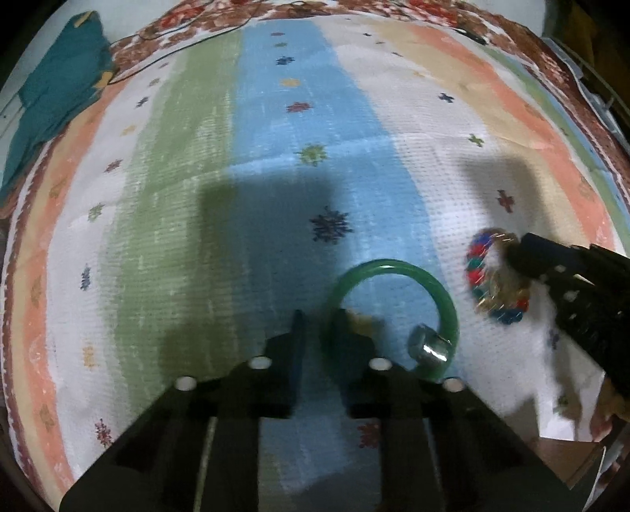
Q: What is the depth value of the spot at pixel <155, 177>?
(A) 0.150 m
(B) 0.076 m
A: (A)
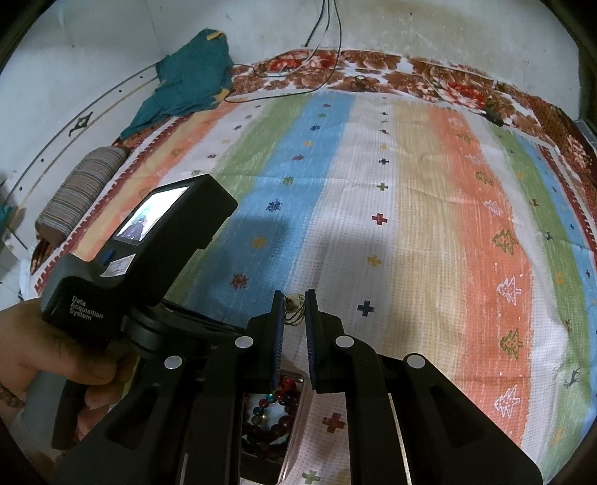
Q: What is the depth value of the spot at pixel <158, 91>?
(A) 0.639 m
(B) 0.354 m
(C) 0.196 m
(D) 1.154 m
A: (A)
